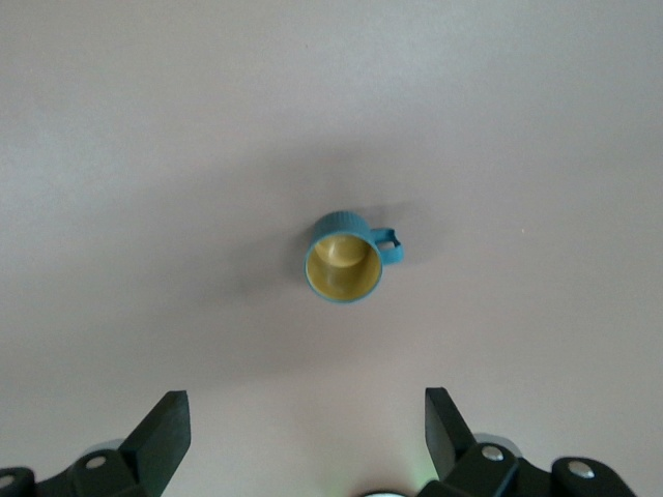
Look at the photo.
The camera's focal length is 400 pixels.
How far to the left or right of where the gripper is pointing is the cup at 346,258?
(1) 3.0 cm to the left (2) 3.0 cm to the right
(2)

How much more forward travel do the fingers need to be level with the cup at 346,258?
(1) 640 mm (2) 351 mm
(2)

